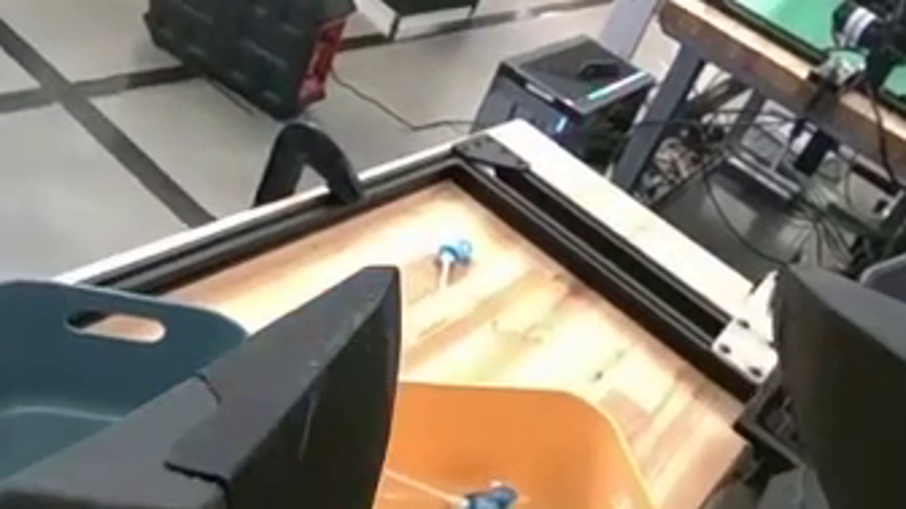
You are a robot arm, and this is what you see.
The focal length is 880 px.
Of the two upright gridlines in a rule-of-thirds overlay, which one, left or right, is closer to the teal bin @ column 44, row 378?
Left

Which way should the teal bin @ column 44, row 378 slide to get farther from the centre of the photo, left or right?
Left

